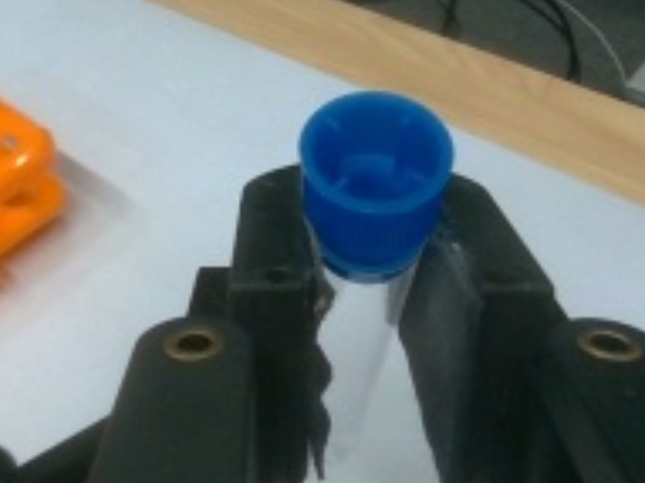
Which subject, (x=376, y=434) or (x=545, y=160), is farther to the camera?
(x=545, y=160)

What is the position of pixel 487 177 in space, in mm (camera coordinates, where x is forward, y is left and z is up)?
(354, -79, 31)

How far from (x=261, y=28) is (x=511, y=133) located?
18.2 cm

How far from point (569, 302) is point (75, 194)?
0.748 ft

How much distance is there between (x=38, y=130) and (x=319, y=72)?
0.167m

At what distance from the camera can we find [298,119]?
1.258 feet

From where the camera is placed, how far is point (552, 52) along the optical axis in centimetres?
151.5

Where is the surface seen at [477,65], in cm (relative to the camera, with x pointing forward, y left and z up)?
(44.7, -9.4, 10.8)

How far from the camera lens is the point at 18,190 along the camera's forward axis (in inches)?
11.75

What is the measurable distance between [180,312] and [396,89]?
20.5cm

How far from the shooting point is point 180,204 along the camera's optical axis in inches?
13.51

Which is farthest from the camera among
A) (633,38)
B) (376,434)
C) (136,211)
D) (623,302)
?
(633,38)

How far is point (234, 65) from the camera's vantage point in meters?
0.417

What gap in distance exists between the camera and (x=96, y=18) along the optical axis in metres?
0.456

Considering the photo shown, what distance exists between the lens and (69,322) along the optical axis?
29.9 cm

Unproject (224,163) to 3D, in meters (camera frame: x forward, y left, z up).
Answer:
(0.362, 0.049, 0.039)

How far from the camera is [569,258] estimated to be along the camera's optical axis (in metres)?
0.319

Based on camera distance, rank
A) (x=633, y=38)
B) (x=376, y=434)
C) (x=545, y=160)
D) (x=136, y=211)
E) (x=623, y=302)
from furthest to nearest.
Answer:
1. (x=633, y=38)
2. (x=545, y=160)
3. (x=136, y=211)
4. (x=623, y=302)
5. (x=376, y=434)

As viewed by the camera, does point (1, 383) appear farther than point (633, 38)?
No

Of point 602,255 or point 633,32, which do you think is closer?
point 602,255

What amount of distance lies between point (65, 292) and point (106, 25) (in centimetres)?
21.3

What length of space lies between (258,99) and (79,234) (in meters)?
0.125

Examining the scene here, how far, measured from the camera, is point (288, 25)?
0.482 metres
